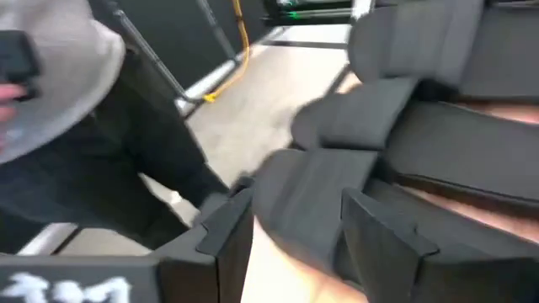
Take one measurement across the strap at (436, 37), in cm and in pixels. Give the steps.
Real span ≈ 7.7 cm
Edge pixels: (394, 30), (471, 44)
Span in pixels = √((471 − 394)² + (44 − 30)²) = 78 px
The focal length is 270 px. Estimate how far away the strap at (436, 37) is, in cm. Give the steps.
Depth = focal length × real span ÷ span in pixels = 270 × 7.7 ÷ 78 = 26.7 cm
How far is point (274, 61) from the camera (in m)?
2.15
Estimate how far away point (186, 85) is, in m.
2.19
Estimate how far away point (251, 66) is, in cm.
223.2
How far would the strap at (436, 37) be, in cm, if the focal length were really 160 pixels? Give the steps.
Depth = focal length × real span ÷ span in pixels = 160 × 7.7 ÷ 78 = 15.8 cm
